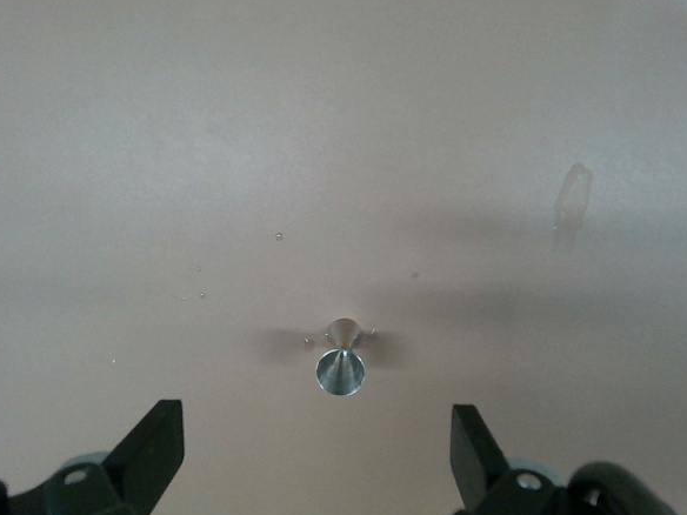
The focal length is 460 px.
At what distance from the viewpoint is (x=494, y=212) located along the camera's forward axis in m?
0.530

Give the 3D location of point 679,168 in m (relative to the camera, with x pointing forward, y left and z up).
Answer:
(0.517, -0.387, 0.102)

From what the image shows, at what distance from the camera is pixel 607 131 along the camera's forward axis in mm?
513

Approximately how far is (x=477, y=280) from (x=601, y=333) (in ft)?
0.548

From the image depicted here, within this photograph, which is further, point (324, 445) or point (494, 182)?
point (324, 445)

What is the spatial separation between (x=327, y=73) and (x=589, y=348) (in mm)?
452

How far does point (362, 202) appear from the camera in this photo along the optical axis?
53.3cm

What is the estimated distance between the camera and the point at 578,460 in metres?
0.572

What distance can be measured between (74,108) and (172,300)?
9.85 inches

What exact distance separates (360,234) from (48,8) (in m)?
0.437

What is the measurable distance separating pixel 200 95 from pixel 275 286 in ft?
0.778

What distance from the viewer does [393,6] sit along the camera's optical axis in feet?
1.644

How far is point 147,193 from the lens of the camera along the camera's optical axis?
0.538 meters

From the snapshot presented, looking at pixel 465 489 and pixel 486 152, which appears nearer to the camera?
pixel 465 489

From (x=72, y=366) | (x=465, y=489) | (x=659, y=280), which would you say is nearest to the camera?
(x=465, y=489)

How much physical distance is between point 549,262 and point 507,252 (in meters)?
0.052

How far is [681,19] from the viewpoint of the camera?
19.45 inches

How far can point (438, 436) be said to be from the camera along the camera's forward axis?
1.878ft

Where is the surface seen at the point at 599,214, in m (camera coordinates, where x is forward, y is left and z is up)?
(0.527, -0.299, 0.050)

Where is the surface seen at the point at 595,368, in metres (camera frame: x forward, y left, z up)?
(0.554, -0.309, -0.136)

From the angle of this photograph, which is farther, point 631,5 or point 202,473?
point 202,473

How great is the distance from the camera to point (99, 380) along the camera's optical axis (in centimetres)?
57.4

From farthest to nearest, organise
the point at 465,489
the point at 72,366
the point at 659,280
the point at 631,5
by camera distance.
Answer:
the point at 72,366, the point at 659,280, the point at 631,5, the point at 465,489
